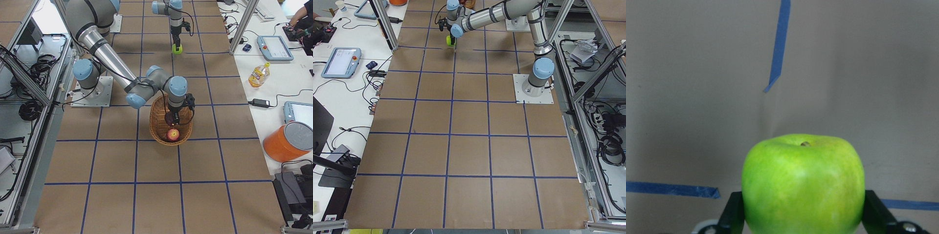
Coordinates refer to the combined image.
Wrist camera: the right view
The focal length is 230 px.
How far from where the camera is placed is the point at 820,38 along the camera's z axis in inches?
8.62

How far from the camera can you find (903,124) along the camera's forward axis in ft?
0.789

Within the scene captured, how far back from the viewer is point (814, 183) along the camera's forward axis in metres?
0.130

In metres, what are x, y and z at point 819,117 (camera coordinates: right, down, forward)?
(0.035, 0.000, 0.224)

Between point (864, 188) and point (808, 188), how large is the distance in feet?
0.169

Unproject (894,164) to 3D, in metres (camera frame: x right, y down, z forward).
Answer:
(0.118, 0.050, 0.242)

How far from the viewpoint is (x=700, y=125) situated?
8.10 inches

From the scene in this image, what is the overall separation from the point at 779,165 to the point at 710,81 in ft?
0.367

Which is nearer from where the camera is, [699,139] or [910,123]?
[699,139]

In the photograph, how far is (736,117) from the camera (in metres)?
0.210

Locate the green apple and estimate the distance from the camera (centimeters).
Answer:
[803,182], 13.0 centimeters

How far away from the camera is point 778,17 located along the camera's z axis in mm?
211

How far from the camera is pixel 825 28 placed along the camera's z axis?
0.718ft

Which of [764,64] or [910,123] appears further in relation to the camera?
[910,123]

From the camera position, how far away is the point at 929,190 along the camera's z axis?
252 millimetres

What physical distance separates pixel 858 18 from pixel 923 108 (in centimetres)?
11.9

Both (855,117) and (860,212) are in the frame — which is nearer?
(860,212)

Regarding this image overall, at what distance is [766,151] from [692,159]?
93mm
